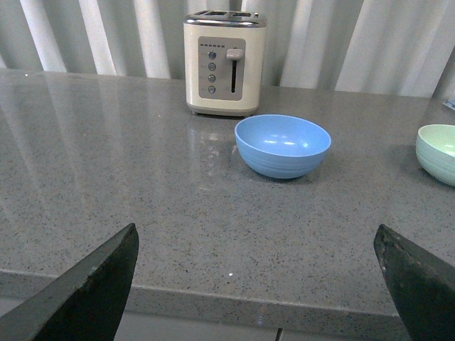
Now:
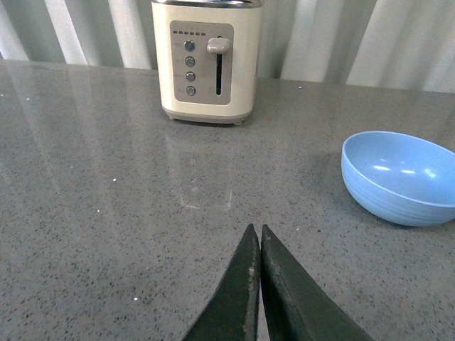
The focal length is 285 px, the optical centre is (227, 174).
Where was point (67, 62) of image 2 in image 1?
[99, 73]
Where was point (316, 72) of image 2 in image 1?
[309, 80]
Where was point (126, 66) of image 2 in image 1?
[148, 76]
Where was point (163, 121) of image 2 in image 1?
[187, 115]
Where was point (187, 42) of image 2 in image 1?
[210, 52]
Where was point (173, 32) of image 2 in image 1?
[200, 45]
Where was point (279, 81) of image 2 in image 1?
[279, 88]
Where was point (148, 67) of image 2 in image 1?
[168, 77]
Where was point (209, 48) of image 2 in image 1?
[227, 56]
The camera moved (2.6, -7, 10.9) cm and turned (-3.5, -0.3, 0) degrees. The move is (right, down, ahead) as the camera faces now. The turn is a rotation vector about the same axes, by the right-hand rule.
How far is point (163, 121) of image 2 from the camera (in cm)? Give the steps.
Same point in image 1: (187, 115)
Lens distortion: small
Without the rotation = (187, 115) rotated by (3.5, 0.3, 0) degrees = (188, 97)
Disparity in x = 188 - 163 = 25 px
Pixels from centre = 188 - 227 = -39 px
Depth = (focal length · move right - pixels from centre · move ahead) / disparity = (285 · 2.6 - (-39) · 10.9) / 25 = (741 - (-425.1)) / 25 = 1166.1 / 25 = 46.6 cm
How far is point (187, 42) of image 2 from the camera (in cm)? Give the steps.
Same point in image 1: (210, 52)
Lens distortion: small
Without the rotation = (210, 52) rotated by (3.5, 0.3, 0) degrees = (211, 31)
Disparity in x = 211 - 187 = 24 px
Pixels from centre = 211 - 227 = -16 px
Depth = (focal length · move right - pixels from centre · move ahead) / disparity = (285 · 2.6 - (-16) · 10.9) / 24 = (741 - (-174.4)) / 24 = 915.4 / 24 = 38.1 cm
